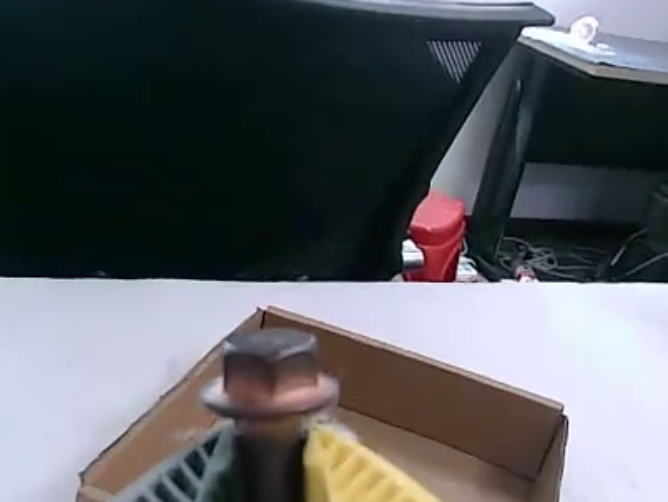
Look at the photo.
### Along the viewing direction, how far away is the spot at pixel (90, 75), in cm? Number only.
54.8

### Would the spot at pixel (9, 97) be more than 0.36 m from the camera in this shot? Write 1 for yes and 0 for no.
1

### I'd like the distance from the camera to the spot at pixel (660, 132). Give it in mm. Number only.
2186

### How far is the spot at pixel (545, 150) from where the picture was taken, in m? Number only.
2.126

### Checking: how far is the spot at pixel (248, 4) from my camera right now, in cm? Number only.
54.1

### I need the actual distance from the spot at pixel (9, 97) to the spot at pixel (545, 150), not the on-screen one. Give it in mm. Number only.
1785

